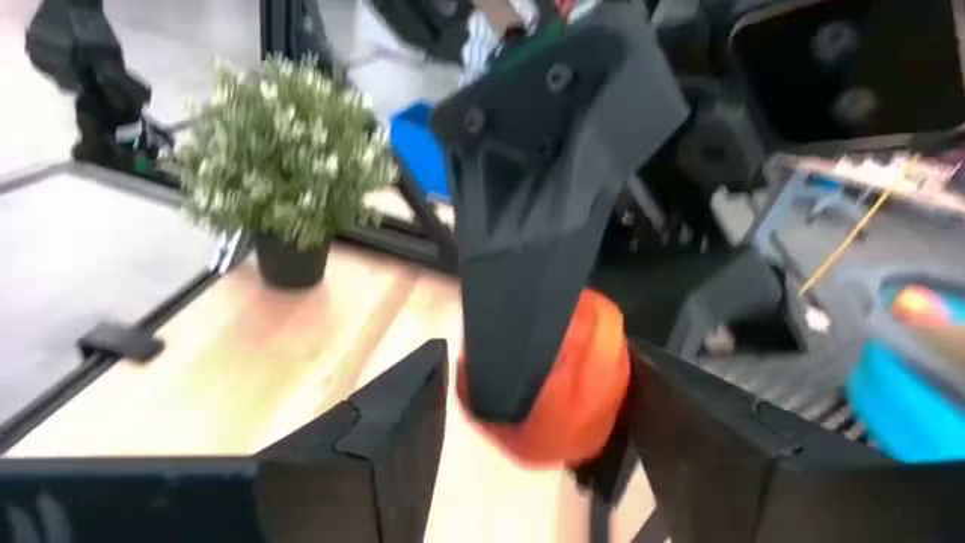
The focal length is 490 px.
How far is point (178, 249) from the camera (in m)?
1.822
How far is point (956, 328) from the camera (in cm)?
29.1
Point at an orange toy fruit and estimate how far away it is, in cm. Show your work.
Position in the image: (561, 436)
Edges: (517, 459), (623, 334)
Span in the image = sqrt((623 - 517)^2 + (459 - 334)^2) = 164 px
Real span ≈ 3.3 cm
Distance = focal length * real span / span in the image = 490 * 3.3 / 164 = 9.9 cm
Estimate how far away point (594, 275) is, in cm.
16.0
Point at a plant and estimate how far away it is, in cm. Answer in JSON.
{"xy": [282, 159], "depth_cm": 39.0}
